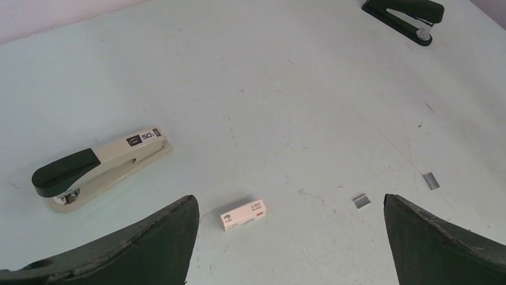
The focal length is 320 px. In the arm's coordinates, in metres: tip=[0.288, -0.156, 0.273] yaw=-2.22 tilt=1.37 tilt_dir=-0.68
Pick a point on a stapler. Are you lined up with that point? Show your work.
Stapler: at (76, 176)
Going straight down, the gripper lands at: (261, 280)
Offset right in the picture ≈ -0.211 m
Offset up in the picture ≈ 0.096 m
Picture right, in the arm's axes = (cos(yaw), sin(yaw)) = (cos(-2.22), sin(-2.22)) = (-0.605, -0.797)
Picture up, in the arm's axes = (-sin(yaw), cos(yaw)) = (0.797, -0.605)
Move = offset right * picture right + offset up * picture up = -0.211 * (-0.605, -0.797) + 0.096 * (0.797, -0.605) = (0.204, 0.110) m
Goal = tip + move = (0.288, -0.156) + (0.204, 0.110) = (0.492, -0.046) m
Distance to move = sqrt(0.204^2 + 0.110^2) = 0.232 m
Lined up (within 0.02 m)? 0.232 >= 0.02, so no
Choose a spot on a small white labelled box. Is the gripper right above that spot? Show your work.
Small white labelled box: at (252, 211)
Going straight down, the gripper lands at: (261, 280)
Offset right in the picture ≈ -0.015 m
Offset up in the picture ≈ 0.075 m
Picture right, in the arm's axes = (cos(yaw), sin(yaw)) = (cos(-2.22), sin(-2.22)) = (-0.605, -0.797)
Picture up, in the arm's axes = (-sin(yaw), cos(yaw)) = (0.797, -0.605)
Move = offset right * picture right + offset up * picture up = -0.015 * (-0.605, -0.797) + 0.075 * (0.797, -0.605) = (0.069, -0.033) m
Goal = tip + move = (0.288, -0.156) + (0.069, -0.033) = (0.357, -0.189) m
Distance to move = sqrt(0.069^2 + (-0.033)^2) = 0.076 m
Lined up (within 0.02 m)? 0.076 >= 0.02, so no
